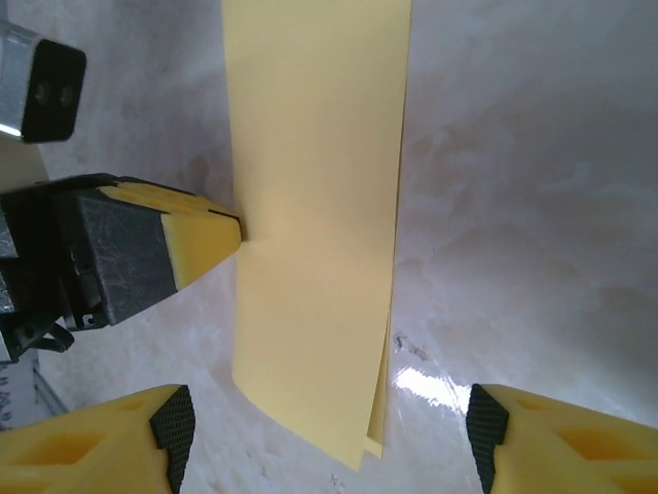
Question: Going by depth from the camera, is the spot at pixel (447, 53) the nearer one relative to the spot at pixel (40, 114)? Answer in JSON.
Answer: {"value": true}

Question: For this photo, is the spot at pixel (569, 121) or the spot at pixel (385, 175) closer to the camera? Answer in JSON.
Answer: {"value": "spot at pixel (569, 121)"}

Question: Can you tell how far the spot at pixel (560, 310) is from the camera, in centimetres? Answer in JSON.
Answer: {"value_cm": 10.8}

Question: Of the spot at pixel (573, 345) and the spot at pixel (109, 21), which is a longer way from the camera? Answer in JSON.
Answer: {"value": "spot at pixel (109, 21)"}

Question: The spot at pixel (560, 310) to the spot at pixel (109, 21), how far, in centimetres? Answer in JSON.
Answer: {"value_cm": 36.4}

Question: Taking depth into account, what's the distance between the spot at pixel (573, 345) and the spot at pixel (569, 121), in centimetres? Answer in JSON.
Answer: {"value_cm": 5.8}

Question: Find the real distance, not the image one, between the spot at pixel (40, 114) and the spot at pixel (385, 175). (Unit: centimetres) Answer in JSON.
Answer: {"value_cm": 14.5}

